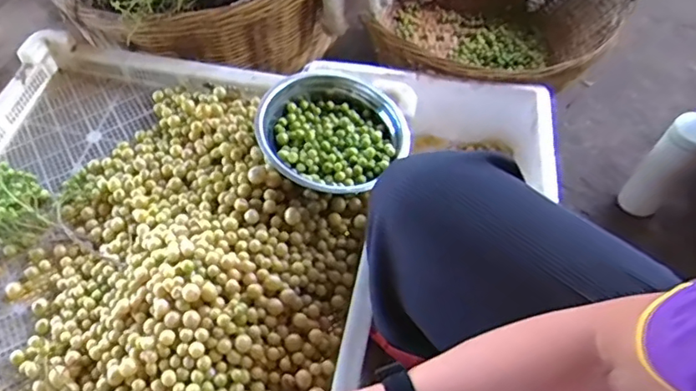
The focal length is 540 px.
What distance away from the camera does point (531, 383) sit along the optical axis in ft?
1.333

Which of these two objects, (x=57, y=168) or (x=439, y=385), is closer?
(x=439, y=385)

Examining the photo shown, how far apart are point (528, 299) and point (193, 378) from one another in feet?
1.020

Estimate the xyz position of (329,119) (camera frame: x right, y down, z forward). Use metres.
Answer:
(-0.026, -0.096, 0.684)

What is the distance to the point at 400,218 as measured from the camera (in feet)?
1.590

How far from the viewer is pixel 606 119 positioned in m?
1.074

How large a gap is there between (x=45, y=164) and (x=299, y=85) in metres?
0.368

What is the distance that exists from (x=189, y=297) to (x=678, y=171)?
0.725 m

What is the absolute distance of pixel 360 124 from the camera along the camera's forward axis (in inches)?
26.93

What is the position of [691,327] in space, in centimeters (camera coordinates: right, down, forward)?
(18.4, 7.2, 32.6)

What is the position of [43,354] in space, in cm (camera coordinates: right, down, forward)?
(-33.0, 17.3, 55.2)

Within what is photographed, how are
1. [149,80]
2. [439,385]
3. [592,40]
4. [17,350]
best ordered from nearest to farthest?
[439,385] < [17,350] < [149,80] < [592,40]

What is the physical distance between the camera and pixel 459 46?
117.3 centimetres

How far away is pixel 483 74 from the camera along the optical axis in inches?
37.82

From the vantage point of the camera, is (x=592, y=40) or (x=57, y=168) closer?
(x=57, y=168)

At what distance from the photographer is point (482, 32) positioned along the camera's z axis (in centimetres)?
117.5

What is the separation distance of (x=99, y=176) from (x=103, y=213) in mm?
60

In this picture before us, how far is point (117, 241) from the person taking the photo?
62.1cm

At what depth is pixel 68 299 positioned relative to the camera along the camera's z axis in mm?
590

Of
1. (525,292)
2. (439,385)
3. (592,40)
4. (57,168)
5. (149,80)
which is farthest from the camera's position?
(592,40)

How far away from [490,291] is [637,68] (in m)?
0.843

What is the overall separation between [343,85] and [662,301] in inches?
17.13
